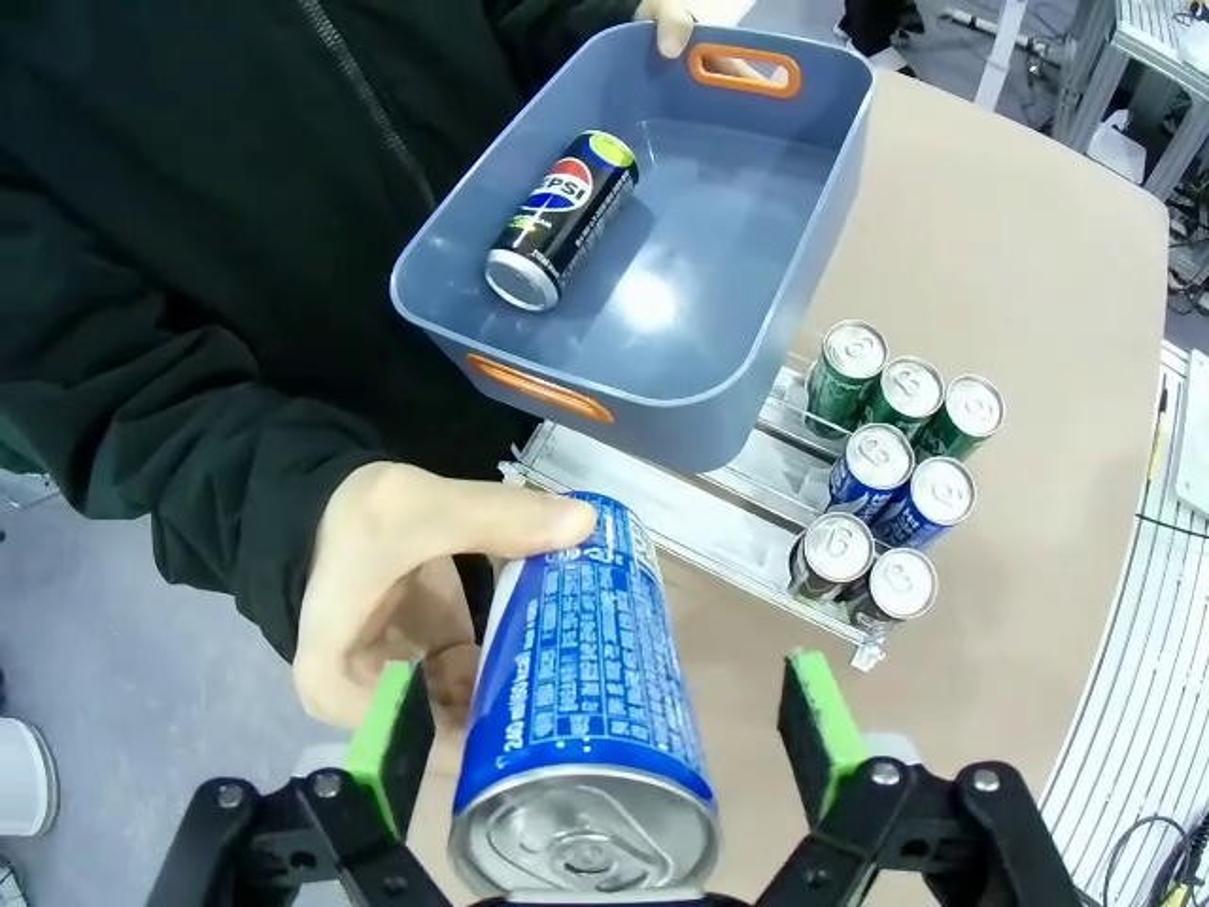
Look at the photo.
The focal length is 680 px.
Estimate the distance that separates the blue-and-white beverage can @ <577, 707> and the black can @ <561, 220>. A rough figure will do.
About 32 cm apart.
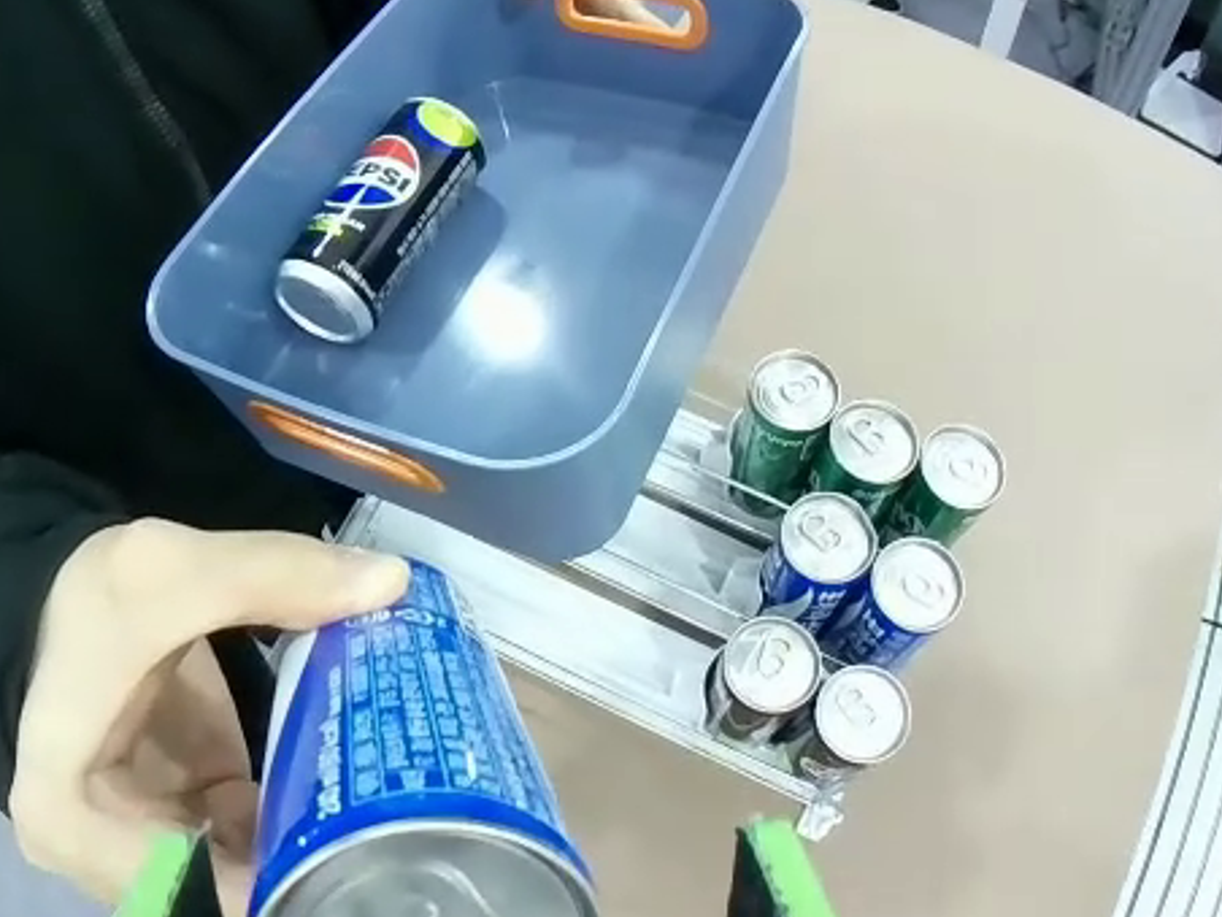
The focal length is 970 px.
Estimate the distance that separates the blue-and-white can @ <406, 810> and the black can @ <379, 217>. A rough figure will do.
About 32 cm apart.
